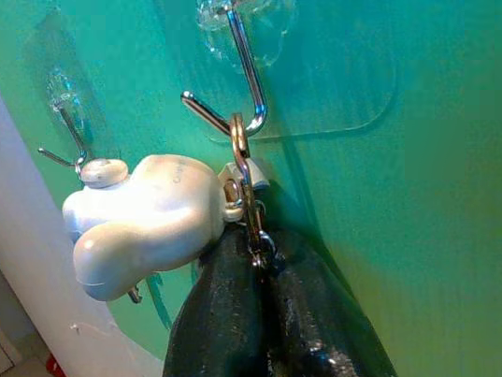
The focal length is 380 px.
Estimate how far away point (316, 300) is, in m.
0.068
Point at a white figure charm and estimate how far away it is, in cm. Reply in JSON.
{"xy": [143, 222], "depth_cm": 8.3}
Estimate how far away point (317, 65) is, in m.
0.077
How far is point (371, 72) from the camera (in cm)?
7.1
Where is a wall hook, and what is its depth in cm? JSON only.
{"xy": [250, 79], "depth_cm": 8.4}
